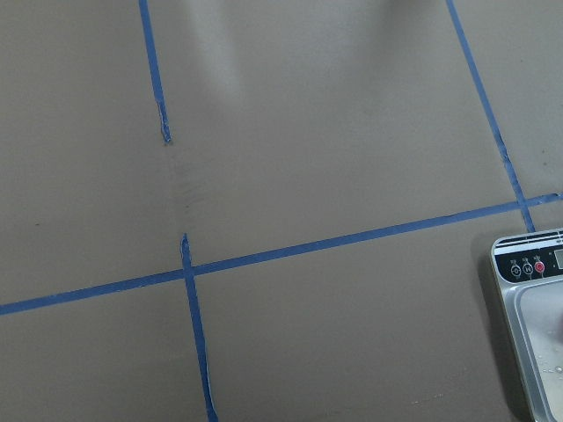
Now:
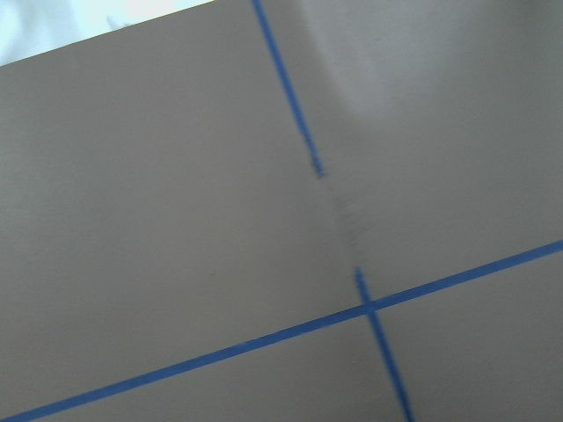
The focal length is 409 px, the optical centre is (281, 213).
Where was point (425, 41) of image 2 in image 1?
[240, 46]
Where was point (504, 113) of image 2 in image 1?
[297, 122]
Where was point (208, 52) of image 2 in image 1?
[31, 18]
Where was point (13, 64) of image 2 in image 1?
out of view
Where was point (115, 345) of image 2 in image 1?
out of view
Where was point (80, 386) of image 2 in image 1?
out of view
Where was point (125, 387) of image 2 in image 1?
out of view
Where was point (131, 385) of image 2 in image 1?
out of view
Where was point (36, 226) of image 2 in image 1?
out of view
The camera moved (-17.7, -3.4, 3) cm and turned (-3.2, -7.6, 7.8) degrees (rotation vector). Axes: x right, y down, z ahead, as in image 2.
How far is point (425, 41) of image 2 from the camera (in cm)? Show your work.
Match in image 1: (240, 46)
Lens distortion: small
With the camera's turn undone = (240, 46) rotated by (3.2, 7.6, -7.8) degrees = (270, 24)
Shift in x = 270 − 425 = -155 px
Pixels from centre = 270 − 281 = -11 px
Depth = (focal length × move right − pixels from centre × move ahead) ÷ shift = (409 × (-17.7) − (-11) × 3) ÷ (-155) = (-7239.3 − (-33)) ÷ (-155) = -7206.3 ÷ (-155) = 46.5 cm
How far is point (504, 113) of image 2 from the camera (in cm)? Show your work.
Match in image 1: (297, 122)
Lens distortion: small
With the camera's turn undone = (297, 122) rotated by (3.2, 7.6, -7.8) degrees = (338, 91)
Shift in x = 338 − 504 = -166 px
Pixels from centre = 338 − 281 = 57 px
Depth = (focal length × move right − pixels from centre × move ahead) ÷ shift = (409 × (-17.7) − 57 × 3) ÷ (-166) = (-7239.3 − 171) ÷ (-166) = -7410.3 ÷ (-166) = 44.6 cm
